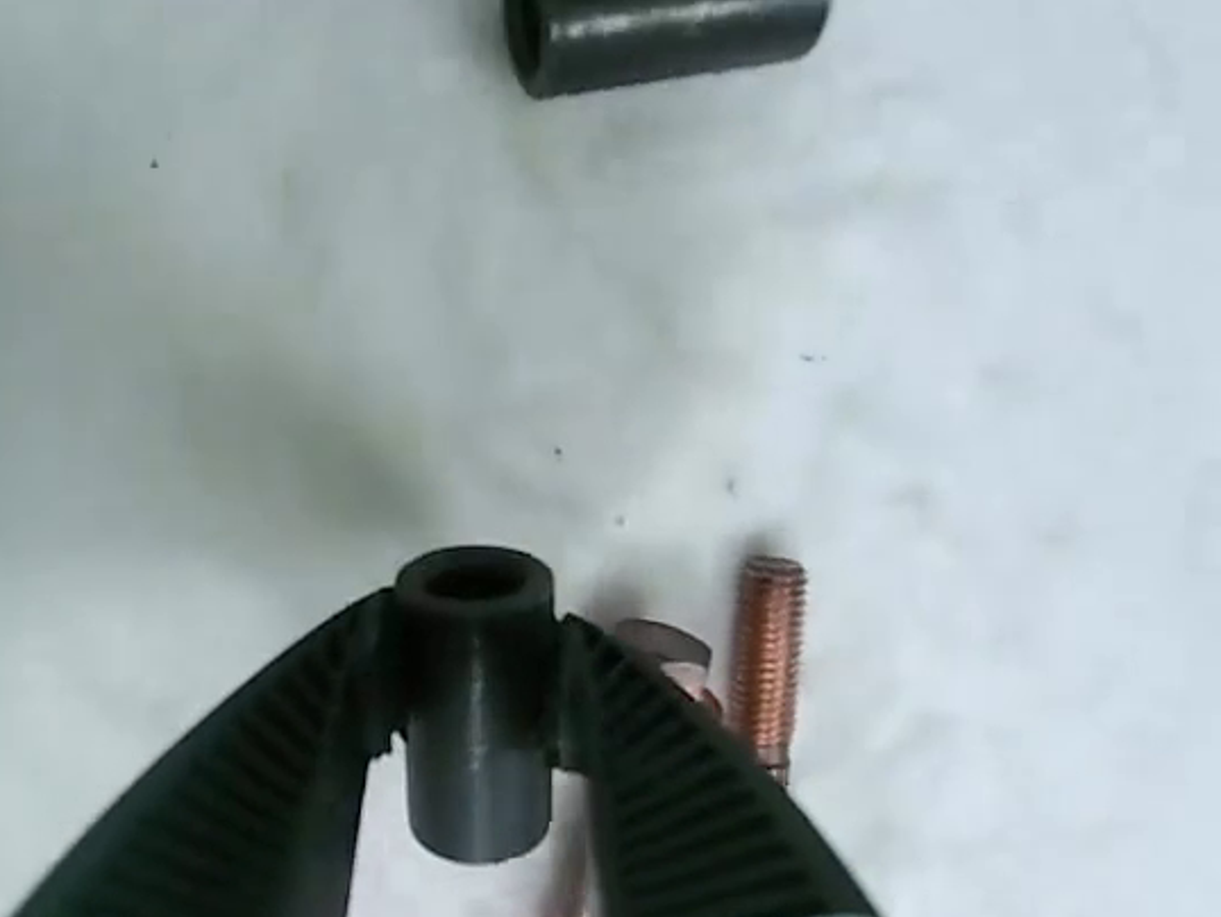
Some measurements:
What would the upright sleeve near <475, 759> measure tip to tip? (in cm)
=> 4.2 centimeters
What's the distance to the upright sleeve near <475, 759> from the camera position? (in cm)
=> 12.9 centimeters
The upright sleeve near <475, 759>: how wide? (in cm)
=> 2.1 centimeters
